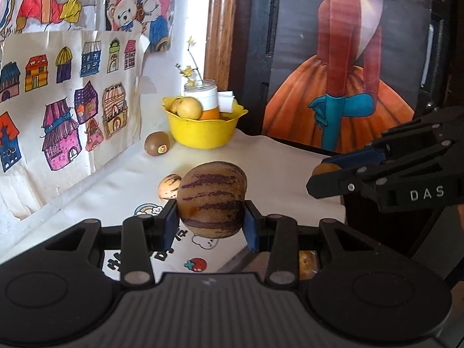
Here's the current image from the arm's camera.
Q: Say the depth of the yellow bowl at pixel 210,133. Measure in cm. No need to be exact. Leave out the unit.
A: 58
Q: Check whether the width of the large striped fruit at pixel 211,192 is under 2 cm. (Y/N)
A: N
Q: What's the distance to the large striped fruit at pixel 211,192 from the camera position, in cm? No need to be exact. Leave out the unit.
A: 13
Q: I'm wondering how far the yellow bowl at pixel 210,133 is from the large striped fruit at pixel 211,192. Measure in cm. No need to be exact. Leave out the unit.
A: 45
